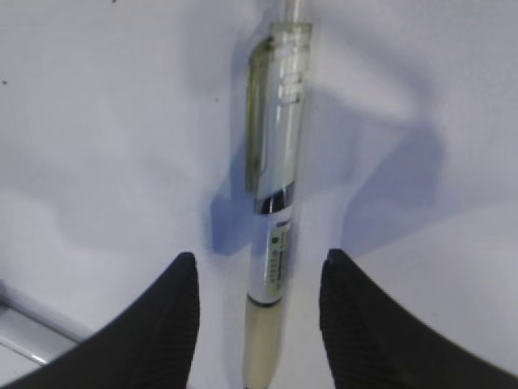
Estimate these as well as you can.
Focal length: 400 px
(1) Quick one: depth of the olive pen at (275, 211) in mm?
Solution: 116
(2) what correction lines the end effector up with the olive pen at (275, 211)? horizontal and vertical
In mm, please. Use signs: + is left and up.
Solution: (-6, +17)
